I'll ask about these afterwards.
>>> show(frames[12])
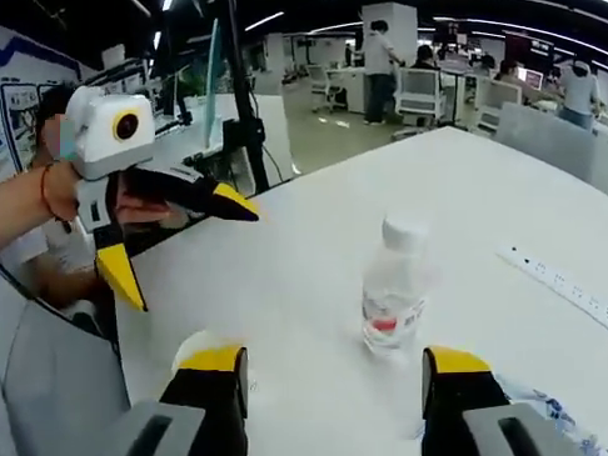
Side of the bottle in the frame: right.
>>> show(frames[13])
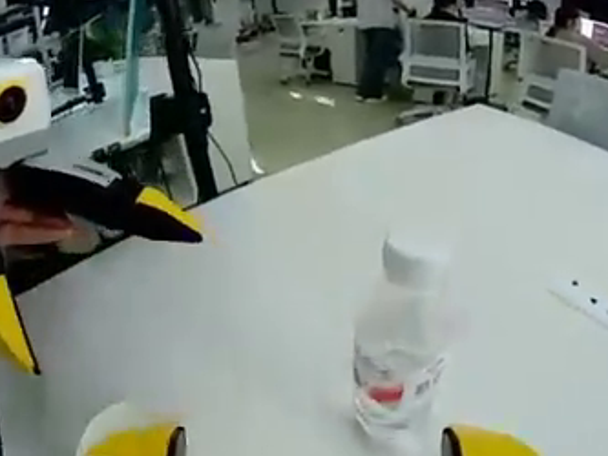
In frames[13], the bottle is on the right.
